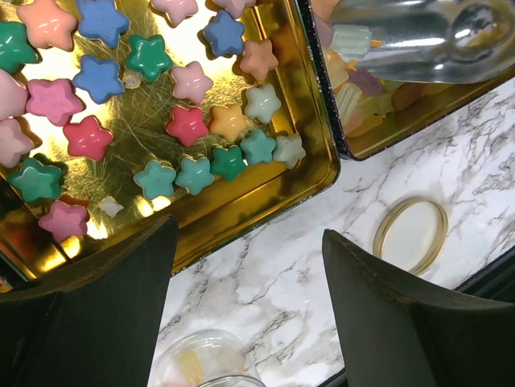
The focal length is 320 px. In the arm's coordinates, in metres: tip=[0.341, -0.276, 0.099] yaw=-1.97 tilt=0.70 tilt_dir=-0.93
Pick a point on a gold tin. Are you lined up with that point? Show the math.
Gold tin: pixel (213, 217)
Where the gripper would land if lowered vertically: (209, 198)
Gap right in the image ~ 0.000 m
Gap up in the image ~ -0.010 m
Image right, in the arm's axes = (cos(yaw), sin(yaw)) = (cos(-1.97), sin(-1.97)) = (-0.389, -0.921)
Image up, in the arm's axes = (-sin(yaw), cos(yaw)) = (0.921, -0.389)
Move = gap right * image right + gap up * image up = 0.000 * (-0.389, -0.921) + (-0.010) * (0.921, -0.389) = (-0.009, 0.004) m
New position = tip + move = (0.341, -0.276) + (-0.009, 0.004) = (0.332, -0.272) m
Length of the move = sqrt((-0.009)**2 + 0.004**2) = 0.010 m
Lined up (within 0.02 m)? 0.010 < 0.02, so yes
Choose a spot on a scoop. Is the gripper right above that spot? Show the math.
Scoop: pixel (437, 40)
Where the gripper would land if lowered vertically: (209, 198)
Gap right in the image ~ 0.131 m
Gap up in the image ~ 0.098 m
Image right, in the arm's axes = (cos(yaw), sin(yaw)) = (cos(-1.97), sin(-1.97)) = (-0.389, -0.921)
Image up, in the arm's axes = (-sin(yaw), cos(yaw)) = (0.921, -0.389)
Move = gap right * image right + gap up * image up = 0.131 * (-0.389, -0.921) + 0.098 * (0.921, -0.389) = (0.039, -0.159) m
New position = tip + move = (0.341, -0.276) + (0.039, -0.159) = (0.380, -0.435) m
Length of the move = sqrt(0.039**2 + (-0.159)**2) = 0.164 m
Lined up (within 0.02 m)? 0.164 >= 0.02, so no
